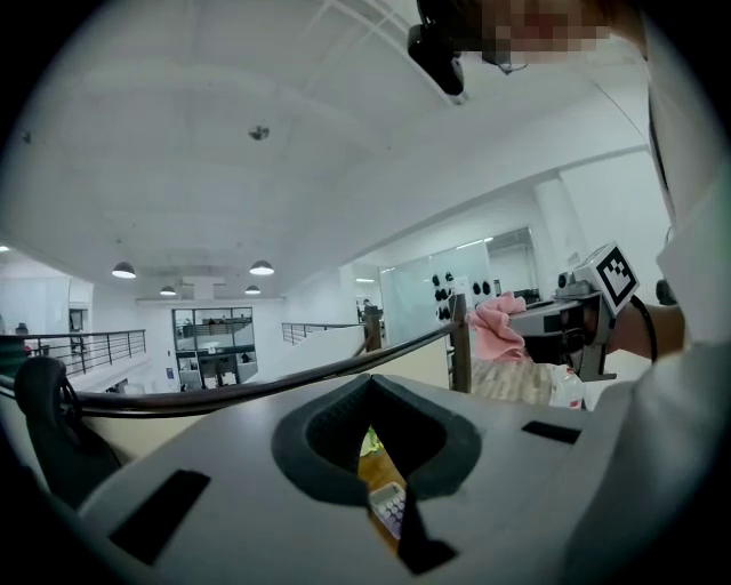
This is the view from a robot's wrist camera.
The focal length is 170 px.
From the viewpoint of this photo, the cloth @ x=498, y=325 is 0.17 m away.
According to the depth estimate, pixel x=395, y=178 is 2.07 m from the camera.
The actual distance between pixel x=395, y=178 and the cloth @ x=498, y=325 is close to 2.47 m.
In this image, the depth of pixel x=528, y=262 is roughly 2.82 m.
